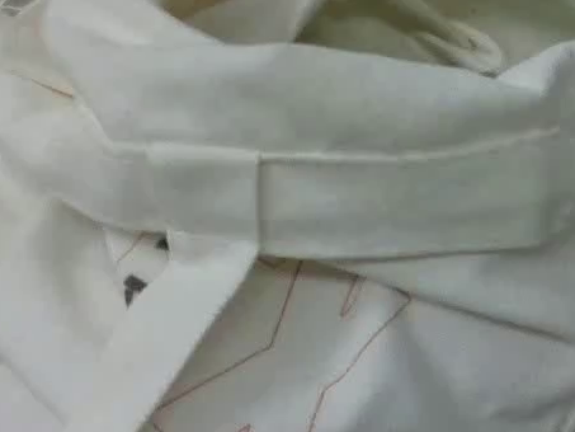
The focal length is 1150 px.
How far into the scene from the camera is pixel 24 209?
299mm

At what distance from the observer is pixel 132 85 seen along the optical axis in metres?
0.250

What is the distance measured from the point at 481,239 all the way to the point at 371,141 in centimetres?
3.3

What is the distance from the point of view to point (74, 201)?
279 millimetres

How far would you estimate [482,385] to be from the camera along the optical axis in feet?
0.837

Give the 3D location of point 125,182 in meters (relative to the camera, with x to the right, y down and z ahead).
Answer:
(-0.035, -0.007, 0.261)

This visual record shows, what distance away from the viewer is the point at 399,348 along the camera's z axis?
0.248 m

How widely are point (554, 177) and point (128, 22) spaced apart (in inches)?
4.10

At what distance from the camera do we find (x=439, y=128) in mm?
230

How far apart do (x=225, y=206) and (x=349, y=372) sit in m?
0.044

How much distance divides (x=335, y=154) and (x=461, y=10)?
0.160 meters

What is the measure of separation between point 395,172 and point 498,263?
0.113 ft

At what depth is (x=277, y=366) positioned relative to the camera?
24.9 centimetres

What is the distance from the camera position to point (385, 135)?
9.10 inches

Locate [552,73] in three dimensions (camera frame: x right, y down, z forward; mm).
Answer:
(54, -30, 232)

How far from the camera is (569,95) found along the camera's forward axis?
235 millimetres

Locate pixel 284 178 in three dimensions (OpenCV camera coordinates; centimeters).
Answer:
(0.0, -0.8, 24.0)

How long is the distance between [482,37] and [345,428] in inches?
7.04
